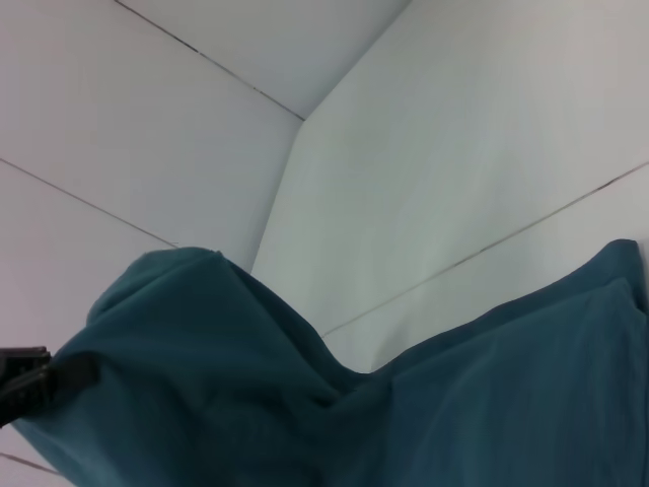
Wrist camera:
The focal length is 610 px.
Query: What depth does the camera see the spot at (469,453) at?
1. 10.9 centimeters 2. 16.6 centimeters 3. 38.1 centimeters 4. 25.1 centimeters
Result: 3.
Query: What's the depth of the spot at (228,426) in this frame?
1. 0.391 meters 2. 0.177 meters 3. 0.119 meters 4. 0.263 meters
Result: 1.
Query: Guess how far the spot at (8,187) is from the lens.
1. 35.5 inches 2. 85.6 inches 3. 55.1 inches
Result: 1.
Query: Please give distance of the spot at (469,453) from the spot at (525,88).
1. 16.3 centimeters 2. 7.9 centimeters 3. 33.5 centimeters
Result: 3.
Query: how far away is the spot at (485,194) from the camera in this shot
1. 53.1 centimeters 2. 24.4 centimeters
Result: 1.
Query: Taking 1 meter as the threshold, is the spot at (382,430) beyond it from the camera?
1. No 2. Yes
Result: 1.
